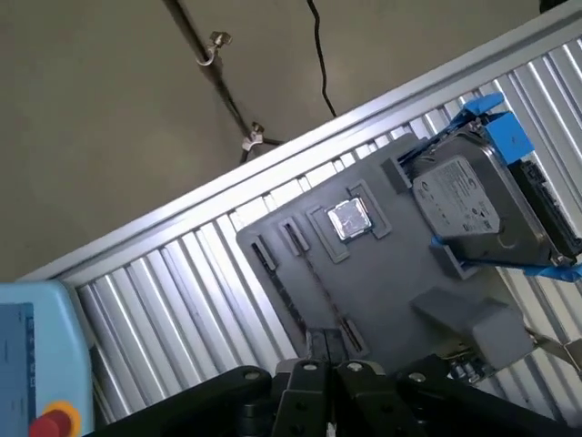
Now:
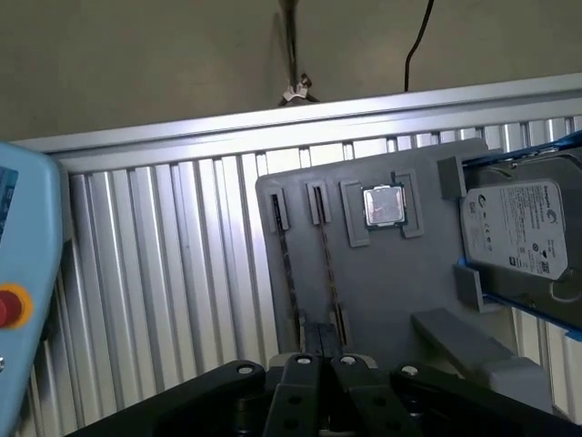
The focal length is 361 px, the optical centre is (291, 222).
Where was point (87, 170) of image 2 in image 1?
[90, 279]
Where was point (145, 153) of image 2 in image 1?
[135, 247]
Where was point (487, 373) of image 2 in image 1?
[470, 329]
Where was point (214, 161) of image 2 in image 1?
[195, 233]
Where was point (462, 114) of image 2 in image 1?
[386, 119]
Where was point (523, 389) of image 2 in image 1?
[501, 331]
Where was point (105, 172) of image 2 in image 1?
[105, 276]
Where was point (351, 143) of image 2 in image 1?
[304, 176]
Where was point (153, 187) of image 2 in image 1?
[150, 273]
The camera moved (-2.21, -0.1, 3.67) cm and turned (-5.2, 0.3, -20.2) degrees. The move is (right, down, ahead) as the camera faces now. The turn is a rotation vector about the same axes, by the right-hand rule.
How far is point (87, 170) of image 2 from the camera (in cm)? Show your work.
Same point in image 1: (90, 279)
Lens distortion: small
With the camera's turn undone = (90, 279) rotated by (5.2, -0.3, 20.2) degrees = (86, 174)
Disparity in y = 174 − 170 = 4 px, too small to triangulate
Depth ≈ 32.5 cm
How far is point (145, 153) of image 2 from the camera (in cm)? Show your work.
Same point in image 1: (135, 247)
Lens distortion: small
With the camera's turn undone = (135, 247) rotated by (5.2, -0.3, 20.2) degrees = (139, 159)
Disparity in x = 139 − 145 = -6 px, too small to triangulate
Depth ≈ 32.4 cm
